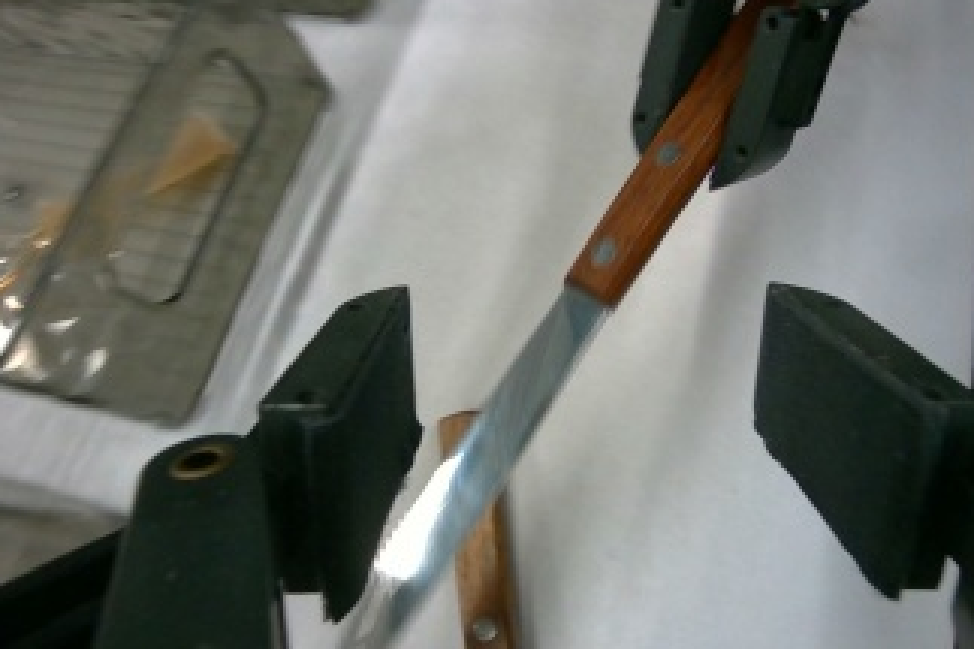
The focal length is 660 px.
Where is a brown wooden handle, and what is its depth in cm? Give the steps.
Pixel: (676, 161)
Endpoints: (674, 113), (719, 143)
Span in pixels = √((719 - 674)² + (143 - 113)²) = 54 px
Actual span ≈ 1.2 cm
Depth = focal length · actual span / span in pixels = 660 · 1.2 / 54 = 14.7 cm
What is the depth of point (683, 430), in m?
0.197
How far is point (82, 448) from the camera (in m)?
0.232
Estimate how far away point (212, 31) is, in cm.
20.3
